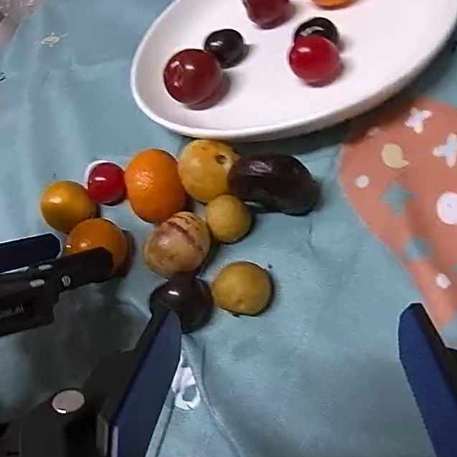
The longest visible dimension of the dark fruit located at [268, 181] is 0.048 m.
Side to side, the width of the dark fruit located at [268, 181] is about 0.031 m.
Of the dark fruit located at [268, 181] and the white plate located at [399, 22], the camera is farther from the white plate.
